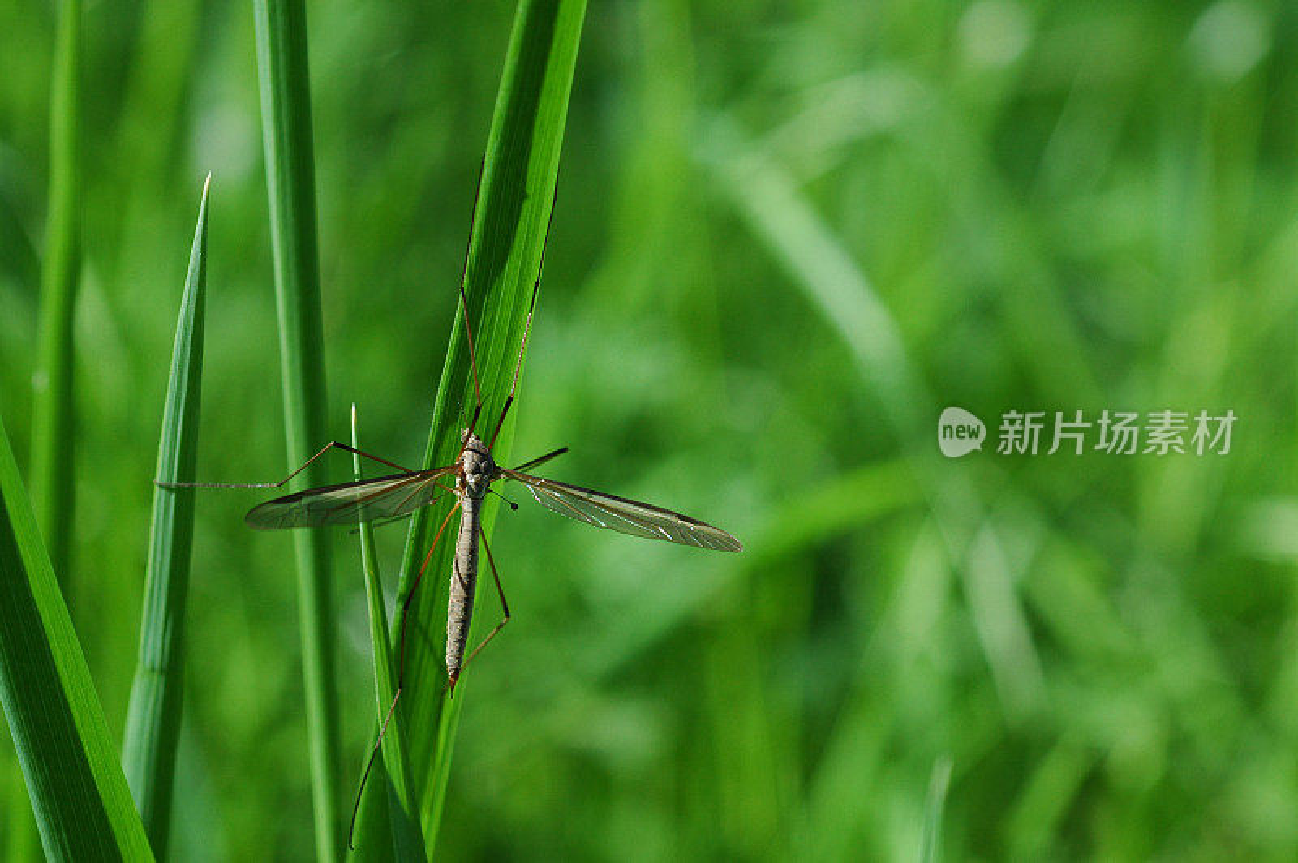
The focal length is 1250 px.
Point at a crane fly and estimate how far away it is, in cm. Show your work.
Location: (469, 506)
Endpoints: (250, 526), (732, 536)
Apparent span = sqrt((732 - 250)**2 + (536 - 526)**2) = 482 px
Physical span ~ 4.5 cm
Distance = focal length * physical span / apparent span = 1250 * 4.5 / 482 = 11.7 cm
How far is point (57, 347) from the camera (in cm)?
11.0
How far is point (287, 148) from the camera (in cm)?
9.5
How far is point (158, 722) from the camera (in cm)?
10.3
